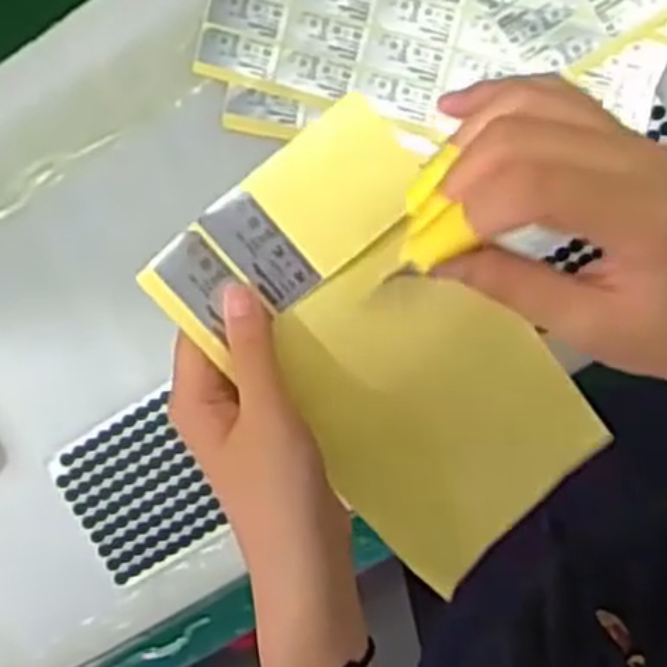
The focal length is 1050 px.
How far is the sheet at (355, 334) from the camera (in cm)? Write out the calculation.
Edge pixels: (246, 177), (547, 494)
Real size ≈ 19.7 cm
Apparent size = √((547 - 246)² + (494 - 177)²) = 437 px
Depth = focal length × real size / apparent size = 1050 × 19.7 / 437 = 47.3 cm
